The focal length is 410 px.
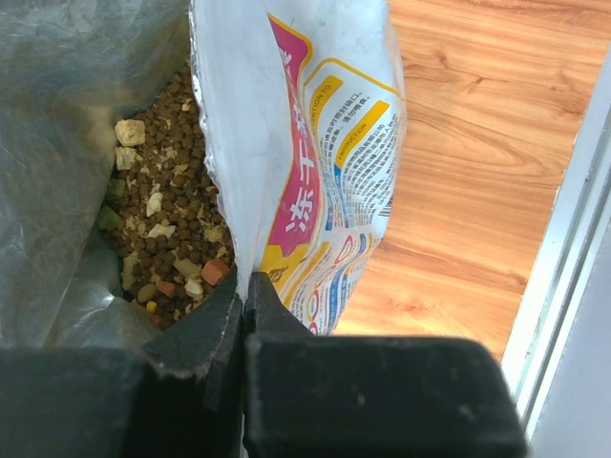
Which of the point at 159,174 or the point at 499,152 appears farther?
the point at 499,152

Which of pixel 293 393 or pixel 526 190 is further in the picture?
pixel 526 190

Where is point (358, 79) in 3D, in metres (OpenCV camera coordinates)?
(0.023, -0.066, 0.184)

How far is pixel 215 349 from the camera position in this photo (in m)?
0.076

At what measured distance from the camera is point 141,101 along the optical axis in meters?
0.278

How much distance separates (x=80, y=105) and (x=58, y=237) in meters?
0.080

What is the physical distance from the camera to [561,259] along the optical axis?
1.459 feet

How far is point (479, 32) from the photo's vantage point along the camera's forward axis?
0.390 metres

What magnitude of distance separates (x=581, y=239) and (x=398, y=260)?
0.198 meters

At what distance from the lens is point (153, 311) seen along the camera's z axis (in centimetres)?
28.2

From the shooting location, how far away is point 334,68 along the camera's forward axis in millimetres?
178

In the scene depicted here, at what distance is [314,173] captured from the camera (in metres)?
0.154

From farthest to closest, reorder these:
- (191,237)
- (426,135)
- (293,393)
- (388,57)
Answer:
(426,135) → (191,237) → (388,57) → (293,393)

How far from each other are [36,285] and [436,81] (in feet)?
1.205

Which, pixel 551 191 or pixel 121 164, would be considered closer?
pixel 121 164

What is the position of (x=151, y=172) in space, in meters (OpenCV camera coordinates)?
(-0.110, -0.040, 0.282)

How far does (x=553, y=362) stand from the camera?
48.7 centimetres

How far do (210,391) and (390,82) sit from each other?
0.561 ft

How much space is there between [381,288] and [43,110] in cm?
33.1

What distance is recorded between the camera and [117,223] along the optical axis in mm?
285

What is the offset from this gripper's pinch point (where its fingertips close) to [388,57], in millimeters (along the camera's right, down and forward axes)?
(58, -95, 41)

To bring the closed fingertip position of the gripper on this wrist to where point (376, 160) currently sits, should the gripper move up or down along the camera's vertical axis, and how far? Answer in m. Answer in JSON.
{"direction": "up", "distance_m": 0.050}

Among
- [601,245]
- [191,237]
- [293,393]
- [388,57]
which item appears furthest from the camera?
[601,245]

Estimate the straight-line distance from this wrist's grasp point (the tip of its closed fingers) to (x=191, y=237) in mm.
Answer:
145

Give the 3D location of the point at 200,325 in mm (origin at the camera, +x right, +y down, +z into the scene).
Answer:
(-23, 21, 89)

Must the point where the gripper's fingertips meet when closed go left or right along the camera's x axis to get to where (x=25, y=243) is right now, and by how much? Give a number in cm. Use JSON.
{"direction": "left", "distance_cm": 11.4}

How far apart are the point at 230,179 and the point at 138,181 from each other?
0.649 ft
